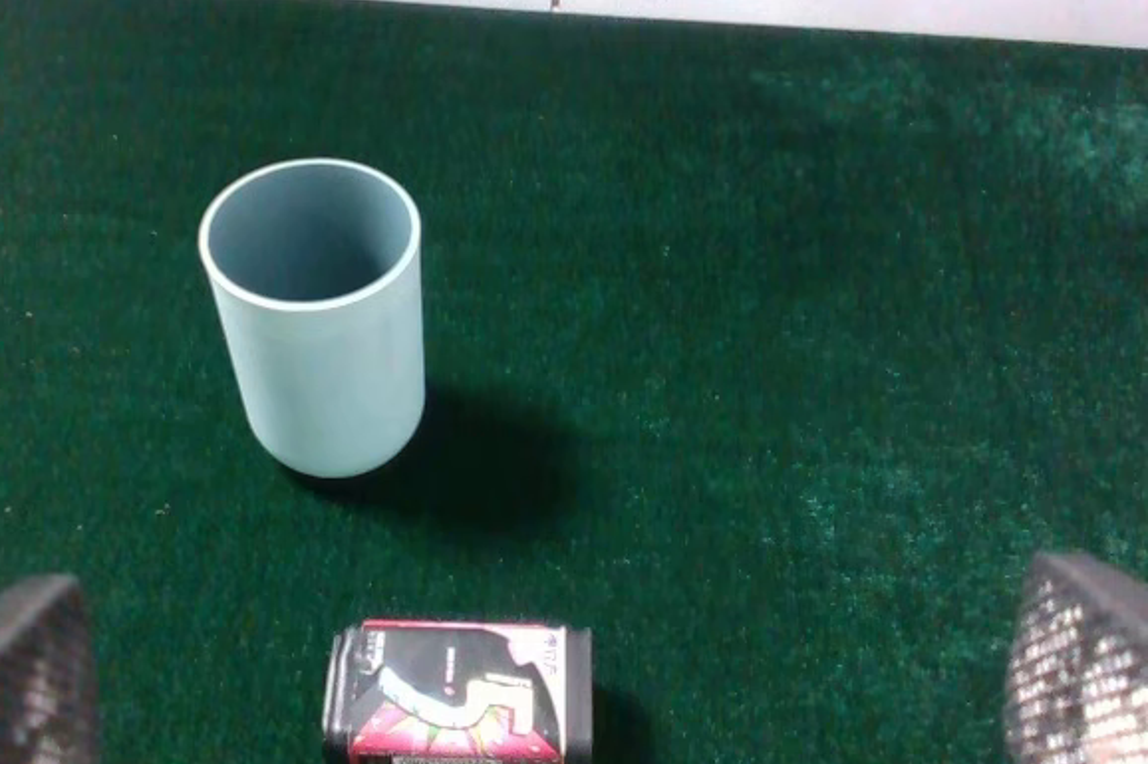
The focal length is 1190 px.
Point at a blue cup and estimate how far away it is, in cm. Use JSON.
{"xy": [314, 310], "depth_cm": 36.9}
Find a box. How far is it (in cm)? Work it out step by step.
Position in the image: (459, 709)
Endpoints: (324, 712), (592, 712)
Size in pixels = 592 - 324 = 268 px
True size ~ 7.8 cm
Depth = focal length * true size / size in pixels = 1190 * 7.8 / 268 = 34.6 cm
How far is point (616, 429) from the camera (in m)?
0.47
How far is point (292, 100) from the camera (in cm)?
60.7
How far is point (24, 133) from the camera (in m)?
0.59
